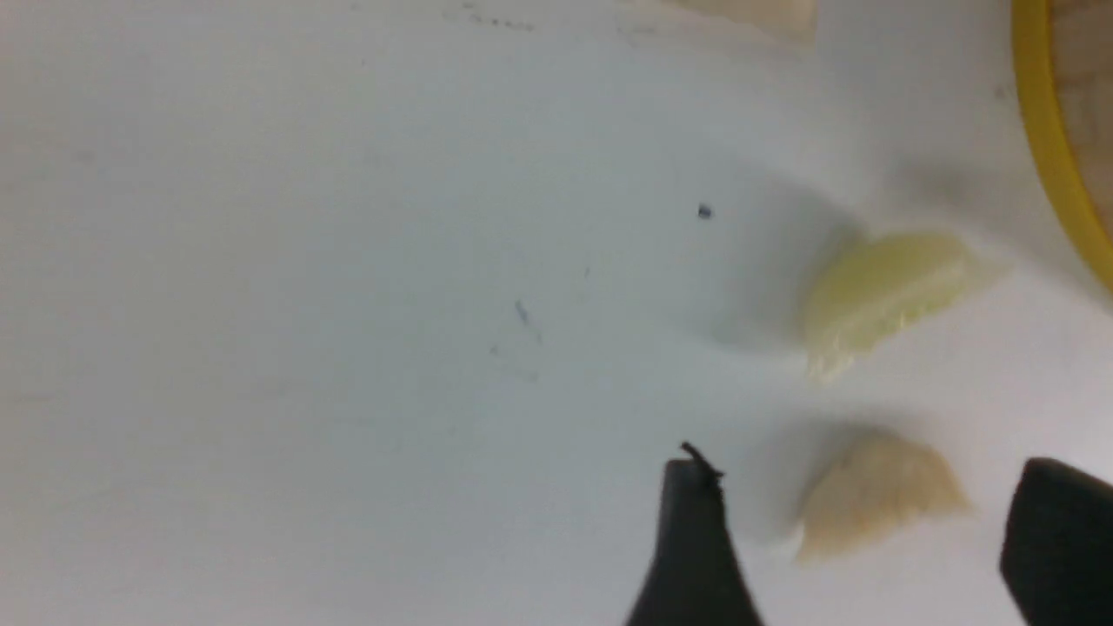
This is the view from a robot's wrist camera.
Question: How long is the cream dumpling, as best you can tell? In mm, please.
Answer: 50 millimetres.

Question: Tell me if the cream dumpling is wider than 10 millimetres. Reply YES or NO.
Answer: YES.

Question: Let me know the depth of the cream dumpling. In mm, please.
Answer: 245 millimetres.

